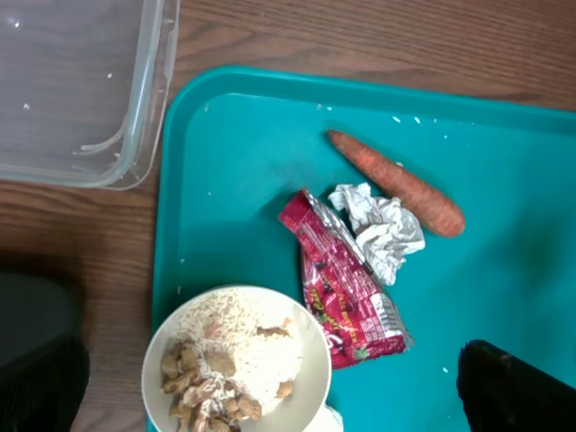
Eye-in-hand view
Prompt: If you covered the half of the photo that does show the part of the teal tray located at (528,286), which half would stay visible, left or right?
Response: left

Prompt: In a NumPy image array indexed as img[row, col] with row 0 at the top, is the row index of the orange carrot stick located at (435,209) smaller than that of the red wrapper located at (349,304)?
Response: yes

